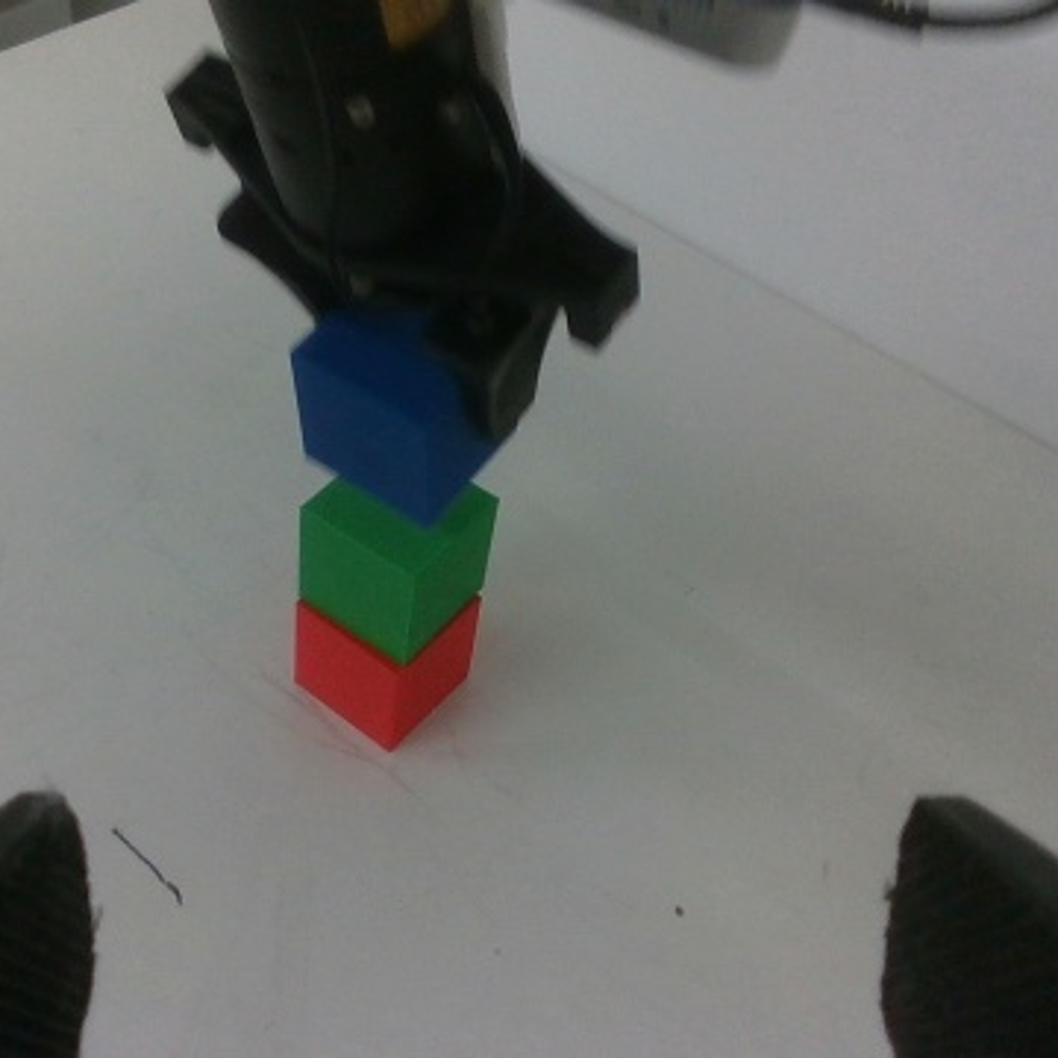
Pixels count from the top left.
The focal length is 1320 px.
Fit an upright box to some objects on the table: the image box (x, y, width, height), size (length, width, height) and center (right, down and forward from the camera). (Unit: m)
1. red cube: [294, 597, 188, 152]; [0.067, 0.033, 0.044]; [-0.055, 0.058, 0.496] m

